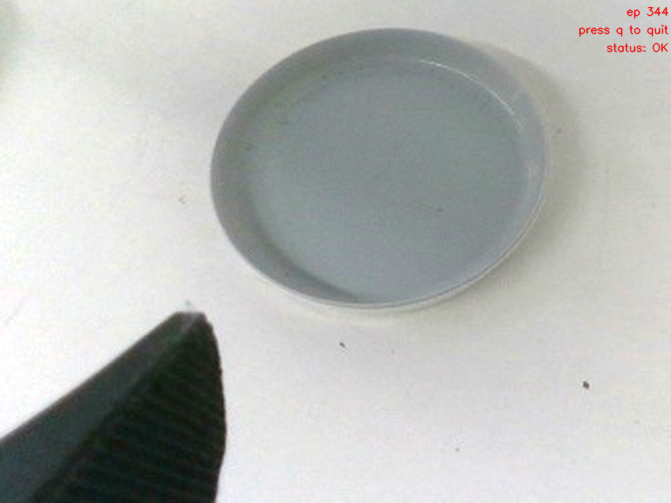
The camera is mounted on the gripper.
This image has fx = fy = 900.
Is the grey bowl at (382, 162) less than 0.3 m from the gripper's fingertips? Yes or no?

no

